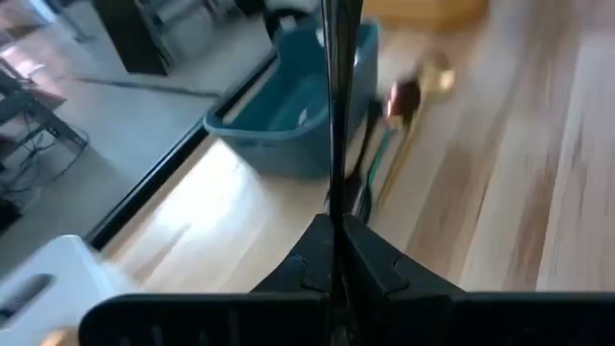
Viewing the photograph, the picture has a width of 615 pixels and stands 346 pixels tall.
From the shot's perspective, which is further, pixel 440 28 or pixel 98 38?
pixel 98 38

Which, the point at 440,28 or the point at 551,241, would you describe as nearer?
the point at 551,241

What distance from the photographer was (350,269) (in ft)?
0.275

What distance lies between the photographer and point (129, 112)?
2.772 metres

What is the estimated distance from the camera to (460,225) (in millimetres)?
253

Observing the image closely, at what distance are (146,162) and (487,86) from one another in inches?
87.50

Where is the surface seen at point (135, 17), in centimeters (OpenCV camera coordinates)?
(-158.0, -142.9, 279.2)

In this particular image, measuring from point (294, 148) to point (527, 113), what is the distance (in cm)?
23.4

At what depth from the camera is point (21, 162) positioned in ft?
8.883

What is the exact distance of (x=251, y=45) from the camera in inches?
113.83

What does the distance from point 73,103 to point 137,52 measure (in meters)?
0.983

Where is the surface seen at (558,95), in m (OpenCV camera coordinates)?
(0.250, -0.080, 0.308)

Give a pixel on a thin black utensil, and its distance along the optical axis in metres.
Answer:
(338, 106), 0.085 metres

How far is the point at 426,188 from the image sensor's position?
286 mm

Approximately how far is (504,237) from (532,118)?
0.457ft

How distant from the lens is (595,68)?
31.6cm

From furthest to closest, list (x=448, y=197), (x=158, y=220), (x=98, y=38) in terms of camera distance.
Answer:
(x=98, y=38) > (x=158, y=220) > (x=448, y=197)

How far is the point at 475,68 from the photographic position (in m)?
0.374
